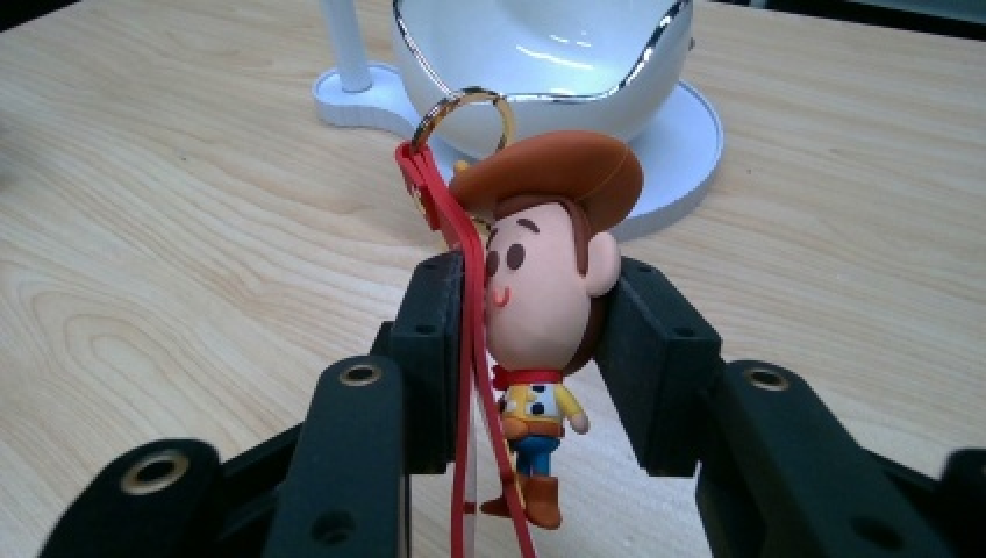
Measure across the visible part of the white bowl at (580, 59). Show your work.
Real size ~ 12.0 cm
Edges: (401, 69), (680, 69)
Size in the image = 680 - 401 = 279 px
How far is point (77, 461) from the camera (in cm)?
18.9
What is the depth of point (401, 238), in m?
0.254
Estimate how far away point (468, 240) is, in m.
0.102
